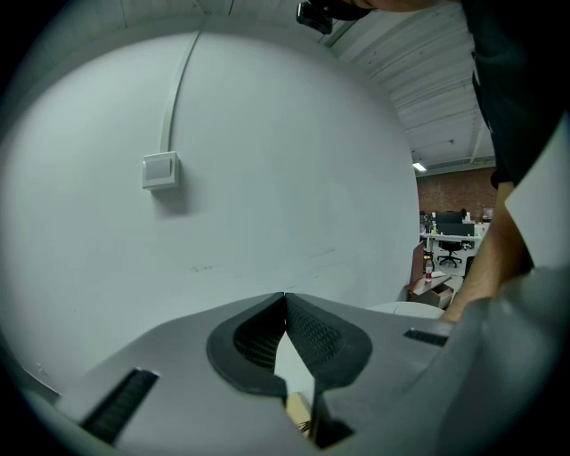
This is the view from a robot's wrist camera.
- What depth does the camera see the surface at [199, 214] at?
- Estimated at 0.318 m.
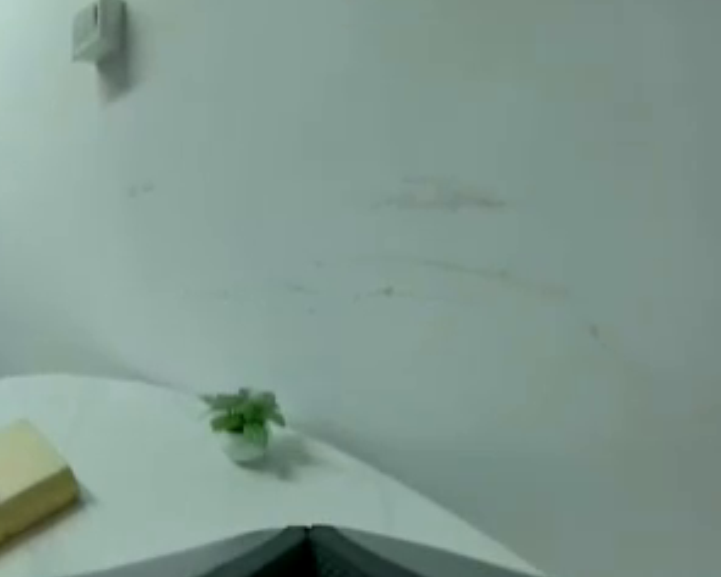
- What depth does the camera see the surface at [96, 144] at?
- Estimated at 0.506 m.
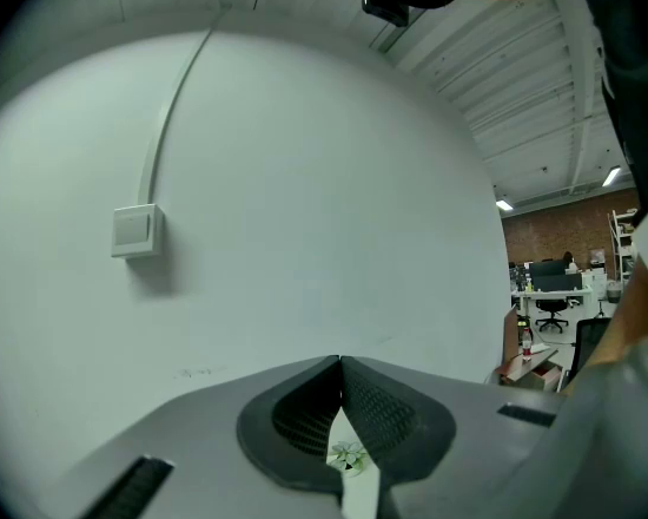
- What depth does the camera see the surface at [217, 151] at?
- Estimated at 0.335 m.
